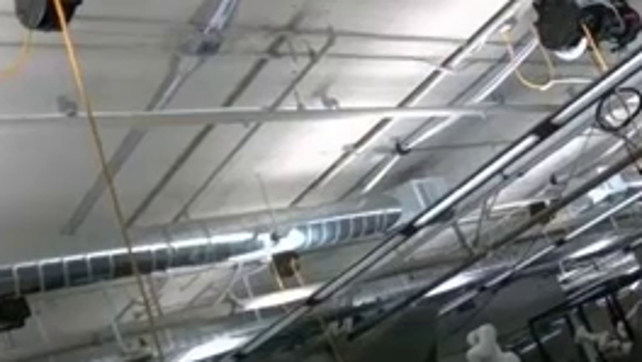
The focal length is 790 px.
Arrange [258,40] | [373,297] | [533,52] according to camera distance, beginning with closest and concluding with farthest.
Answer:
[258,40]
[533,52]
[373,297]

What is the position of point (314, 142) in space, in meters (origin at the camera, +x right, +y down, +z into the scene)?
(-0.017, -0.220, 4.600)

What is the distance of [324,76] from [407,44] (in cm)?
44.9

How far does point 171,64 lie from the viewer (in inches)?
137.80

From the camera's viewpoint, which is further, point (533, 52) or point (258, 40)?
point (533, 52)

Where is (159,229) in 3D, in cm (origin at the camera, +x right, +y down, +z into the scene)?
(-90.1, 28.3, 473.6)

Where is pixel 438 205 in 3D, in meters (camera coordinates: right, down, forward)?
(0.796, 0.163, 5.212)

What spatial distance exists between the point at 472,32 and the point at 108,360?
2907mm

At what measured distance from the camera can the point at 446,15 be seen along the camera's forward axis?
3924 millimetres

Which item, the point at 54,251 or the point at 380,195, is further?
the point at 380,195

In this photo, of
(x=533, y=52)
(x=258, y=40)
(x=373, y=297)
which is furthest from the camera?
(x=373, y=297)

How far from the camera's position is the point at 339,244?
5.256m

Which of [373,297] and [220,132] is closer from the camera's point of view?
[220,132]

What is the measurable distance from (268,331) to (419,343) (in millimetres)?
5381

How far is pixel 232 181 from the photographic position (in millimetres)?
4668

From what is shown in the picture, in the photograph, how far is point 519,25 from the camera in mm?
4233

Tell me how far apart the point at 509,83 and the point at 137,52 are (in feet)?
7.600

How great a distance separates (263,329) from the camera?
5361mm

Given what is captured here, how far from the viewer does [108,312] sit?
507.5 centimetres

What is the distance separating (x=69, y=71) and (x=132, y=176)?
3.216 feet

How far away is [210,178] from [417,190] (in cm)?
167.3

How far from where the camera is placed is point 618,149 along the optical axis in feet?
17.038

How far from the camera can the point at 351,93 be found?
14.036ft
